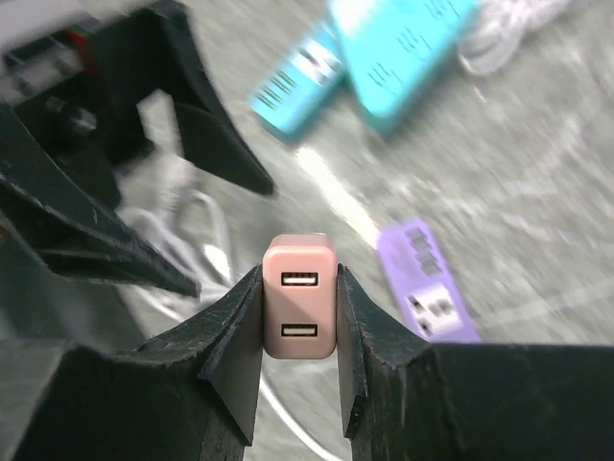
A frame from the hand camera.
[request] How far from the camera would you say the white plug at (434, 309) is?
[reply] 31.0 cm
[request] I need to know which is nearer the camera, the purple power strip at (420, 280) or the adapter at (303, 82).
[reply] the purple power strip
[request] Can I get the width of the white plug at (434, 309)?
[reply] 3.4 cm
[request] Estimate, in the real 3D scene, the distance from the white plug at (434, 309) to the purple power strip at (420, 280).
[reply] 2.6 cm
